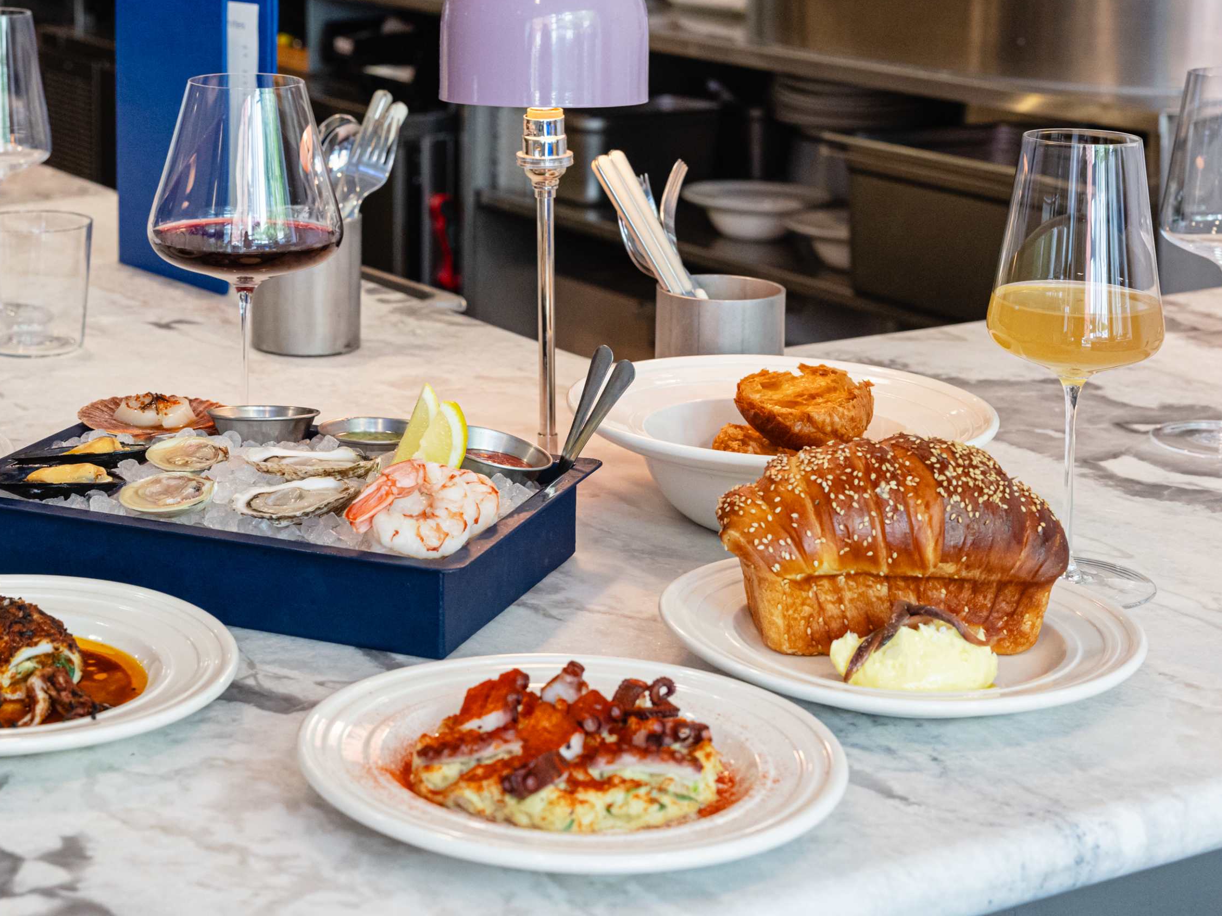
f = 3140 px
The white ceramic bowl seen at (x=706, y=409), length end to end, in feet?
0.7
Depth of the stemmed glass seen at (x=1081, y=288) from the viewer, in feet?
4.9
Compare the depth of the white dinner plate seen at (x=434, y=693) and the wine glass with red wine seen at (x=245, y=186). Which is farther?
wine glass with red wine
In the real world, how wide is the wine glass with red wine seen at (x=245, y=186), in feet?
0.3
